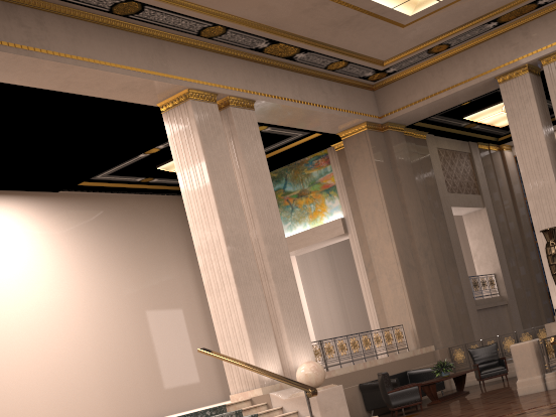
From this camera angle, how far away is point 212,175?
1578 centimetres

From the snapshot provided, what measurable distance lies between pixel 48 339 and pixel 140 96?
6.17 metres

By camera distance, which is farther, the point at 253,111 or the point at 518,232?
the point at 518,232

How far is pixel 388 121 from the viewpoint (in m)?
20.9

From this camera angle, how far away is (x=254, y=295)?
15648 millimetres

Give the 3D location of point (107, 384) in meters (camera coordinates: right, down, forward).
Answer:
(-3.78, 3.89, 19.77)

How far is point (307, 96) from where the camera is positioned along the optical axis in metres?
18.8

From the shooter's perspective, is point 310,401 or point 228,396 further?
point 228,396

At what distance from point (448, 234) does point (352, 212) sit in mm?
2651

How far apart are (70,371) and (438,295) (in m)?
8.44

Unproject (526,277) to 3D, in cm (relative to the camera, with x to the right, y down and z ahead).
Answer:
(721, 195, 2536)

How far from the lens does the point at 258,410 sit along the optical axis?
578 inches

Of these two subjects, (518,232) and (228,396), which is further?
(518,232)

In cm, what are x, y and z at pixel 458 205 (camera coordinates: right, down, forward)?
(474, -9, 2330)

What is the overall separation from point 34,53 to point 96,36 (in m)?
1.33

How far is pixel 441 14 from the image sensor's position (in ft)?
58.8

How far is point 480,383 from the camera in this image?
63.1ft

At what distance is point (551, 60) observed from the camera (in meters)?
18.6

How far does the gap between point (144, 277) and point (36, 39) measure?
908cm

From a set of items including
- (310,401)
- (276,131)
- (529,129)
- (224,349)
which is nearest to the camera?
(310,401)

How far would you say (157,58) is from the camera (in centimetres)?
1546

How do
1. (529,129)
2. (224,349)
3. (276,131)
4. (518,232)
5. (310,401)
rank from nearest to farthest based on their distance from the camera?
(310,401)
(224,349)
(529,129)
(276,131)
(518,232)

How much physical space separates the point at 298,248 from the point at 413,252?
3.23 metres
